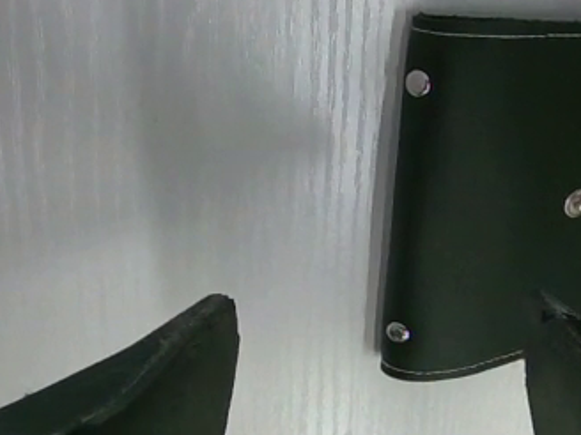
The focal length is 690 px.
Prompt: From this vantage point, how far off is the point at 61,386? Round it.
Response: 10 centimetres

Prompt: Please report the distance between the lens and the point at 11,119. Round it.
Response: 15 centimetres

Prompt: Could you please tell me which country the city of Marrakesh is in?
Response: Marrakesh is in Morocco.

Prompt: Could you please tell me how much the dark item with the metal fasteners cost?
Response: Sorry, I can't tell from the photo.

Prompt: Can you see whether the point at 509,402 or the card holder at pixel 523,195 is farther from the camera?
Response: the point at 509,402

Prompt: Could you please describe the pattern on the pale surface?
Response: It has fine streaks running up and down the photo, like wood grain.

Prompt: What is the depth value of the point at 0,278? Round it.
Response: 17 centimetres

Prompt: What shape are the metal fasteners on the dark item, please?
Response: They are round.

